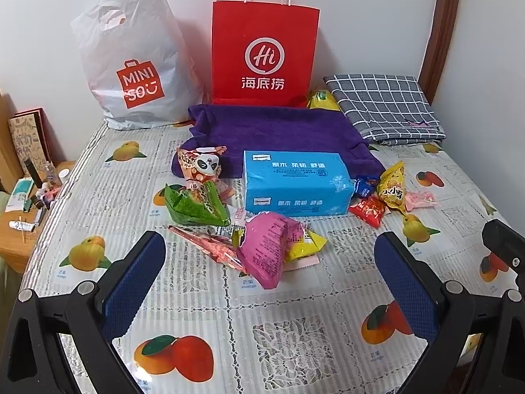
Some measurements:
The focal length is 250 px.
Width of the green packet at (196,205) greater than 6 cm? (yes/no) no
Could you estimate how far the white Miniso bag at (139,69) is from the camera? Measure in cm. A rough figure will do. 44
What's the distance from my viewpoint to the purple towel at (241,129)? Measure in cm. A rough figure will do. 54
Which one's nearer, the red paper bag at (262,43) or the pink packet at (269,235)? pink packet
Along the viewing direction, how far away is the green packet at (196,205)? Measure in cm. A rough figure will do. 30
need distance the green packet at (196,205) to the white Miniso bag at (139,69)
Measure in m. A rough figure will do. 0.32
